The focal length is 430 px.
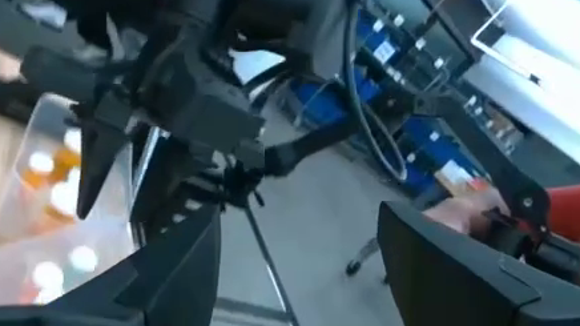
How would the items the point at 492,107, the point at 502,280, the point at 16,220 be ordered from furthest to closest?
the point at 492,107 → the point at 16,220 → the point at 502,280

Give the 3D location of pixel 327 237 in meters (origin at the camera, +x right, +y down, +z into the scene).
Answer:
(0.292, 0.588, 3.478)

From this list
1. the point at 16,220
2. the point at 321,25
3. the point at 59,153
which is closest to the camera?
the point at 321,25

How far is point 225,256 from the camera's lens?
2.31m

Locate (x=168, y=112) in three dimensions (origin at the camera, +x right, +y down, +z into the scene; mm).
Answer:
(-75, -31, 259)

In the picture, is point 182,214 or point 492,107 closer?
point 182,214

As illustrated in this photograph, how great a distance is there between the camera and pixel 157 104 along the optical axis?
26.6cm

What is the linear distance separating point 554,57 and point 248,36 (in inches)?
229.25

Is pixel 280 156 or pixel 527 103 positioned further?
pixel 527 103

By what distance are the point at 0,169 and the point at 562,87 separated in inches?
222.92

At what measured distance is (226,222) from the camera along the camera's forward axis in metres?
2.59

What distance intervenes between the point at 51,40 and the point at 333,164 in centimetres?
358.9

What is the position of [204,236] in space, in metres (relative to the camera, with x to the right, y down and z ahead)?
(-0.017, 0.015, 0.086)

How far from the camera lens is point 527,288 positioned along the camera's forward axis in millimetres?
65

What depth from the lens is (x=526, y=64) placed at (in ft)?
17.07

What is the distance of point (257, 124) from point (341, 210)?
4.00 metres

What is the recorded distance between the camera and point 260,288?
2.33 metres

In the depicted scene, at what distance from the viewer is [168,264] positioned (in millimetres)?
72

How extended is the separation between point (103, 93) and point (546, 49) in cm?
590.2

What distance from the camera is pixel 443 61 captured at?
548.4 cm

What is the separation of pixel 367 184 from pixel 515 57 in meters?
2.31

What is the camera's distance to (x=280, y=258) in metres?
2.69
